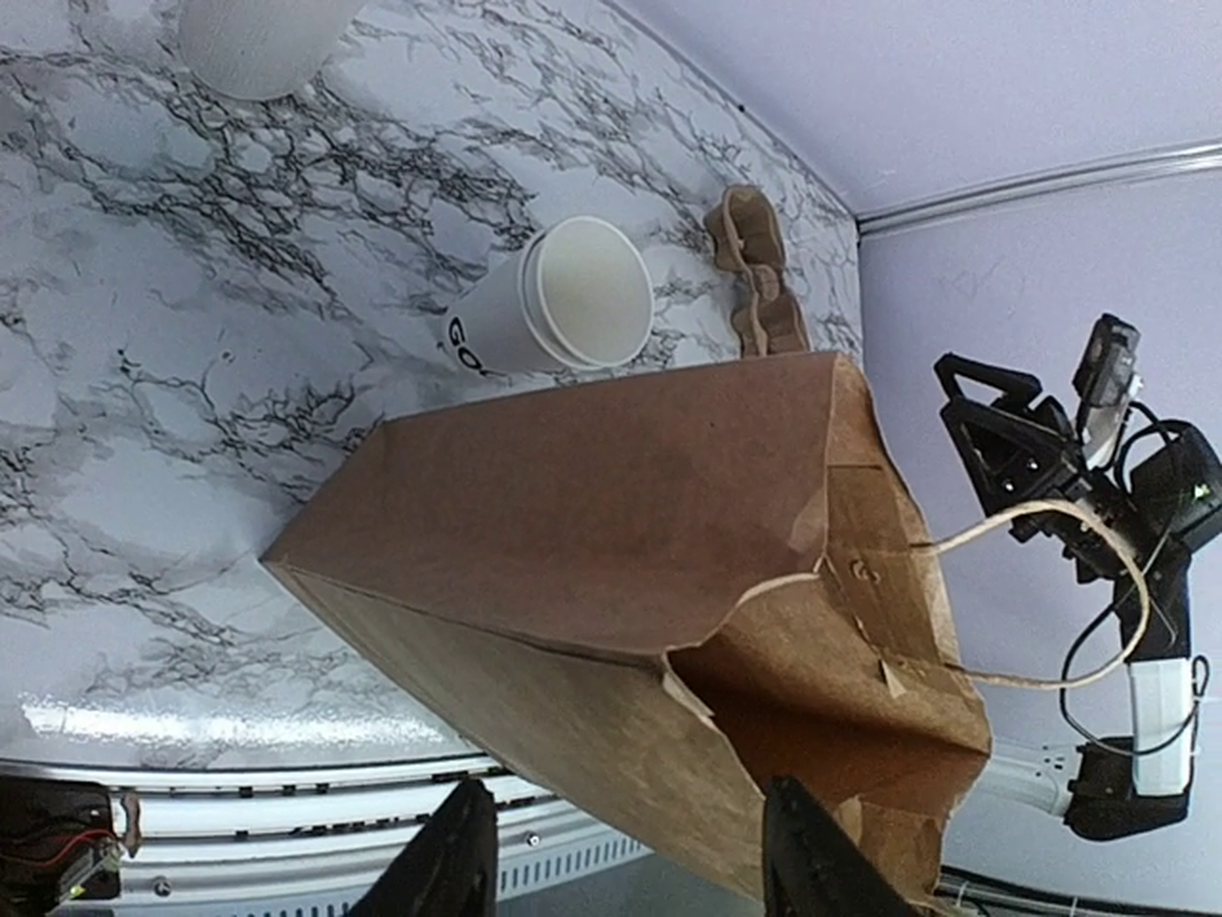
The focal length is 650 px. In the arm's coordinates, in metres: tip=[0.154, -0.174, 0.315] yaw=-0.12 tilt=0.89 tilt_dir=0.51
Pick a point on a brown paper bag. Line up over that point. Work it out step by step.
Brown paper bag: at (548, 558)
Going straight down, the gripper lands at: (237, 592)
Error right in the image ≈ 0.052 m
Error up in the image ≈ 0.031 m
Image right, in the arm's axes = (cos(yaw), sin(yaw)) = (cos(-0.12), sin(-0.12)) = (0.993, -0.120)
Image up, in the arm's axes = (-sin(yaw), cos(yaw)) = (0.120, 0.993)
Move = error right × image right + error up × image up = 0.052 × (0.993, -0.120) + 0.031 × (0.120, 0.993) = (0.055, 0.025) m
New position = tip + move = (0.154, -0.174) + (0.055, 0.025) = (0.209, -0.149) m
Length of the move = √(0.055² + 0.025²) = 0.060 m
Lined up before the move (within 0.02 m)? 0.060 ≥ 0.02, so no
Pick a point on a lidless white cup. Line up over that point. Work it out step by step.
Lidless white cup: at (566, 304)
Going straight down, the gripper lands at: (237, 592)
Error right in the image ≈ 0.144 m
Error up in the image ≈ 0.152 m
Image right, in the arm's axes = (cos(yaw), sin(yaw)) = (cos(-0.12), sin(-0.12)) = (0.993, -0.120)
Image up, in the arm's axes = (-sin(yaw), cos(yaw)) = (0.120, 0.993)
Move = error right × image right + error up × image up = 0.144 × (0.993, -0.120) + 0.152 × (0.120, 0.993) = (0.161, 0.134) m
New position = tip + move = (0.154, -0.174) + (0.161, 0.134) = (0.315, -0.040) m
Length of the move = √(0.161² + 0.134²) = 0.209 m
Lined up before the move (within 0.02 m)? 0.209 ≥ 0.02, so no
